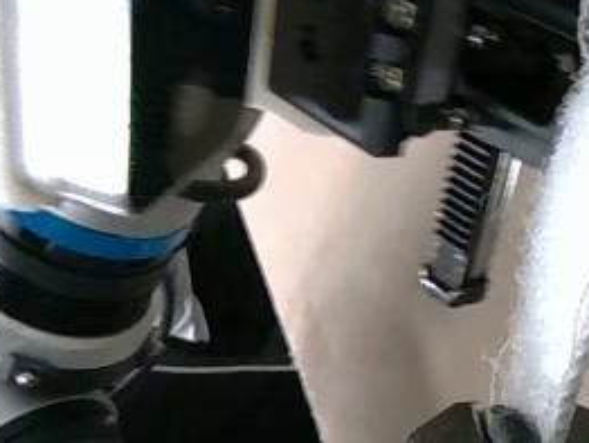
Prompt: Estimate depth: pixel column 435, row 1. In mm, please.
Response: 135 millimetres

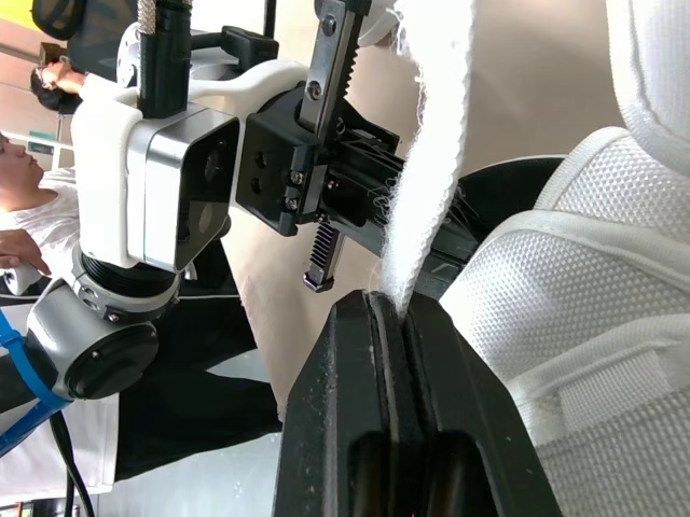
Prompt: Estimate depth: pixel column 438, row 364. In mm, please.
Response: 65 millimetres

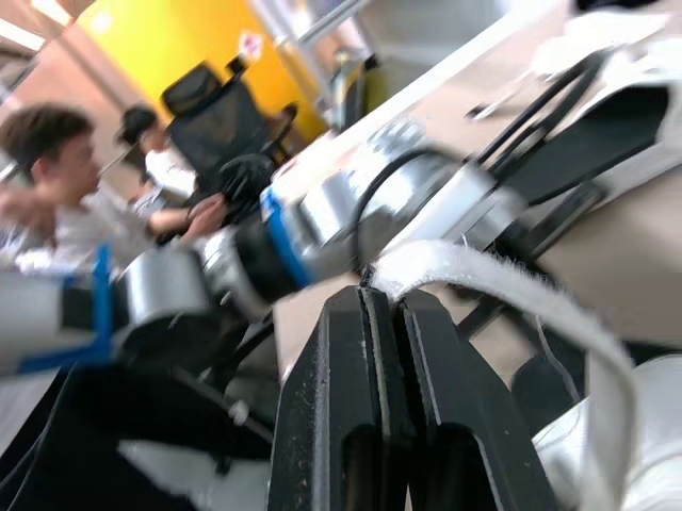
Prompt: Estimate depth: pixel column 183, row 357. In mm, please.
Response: 300 millimetres

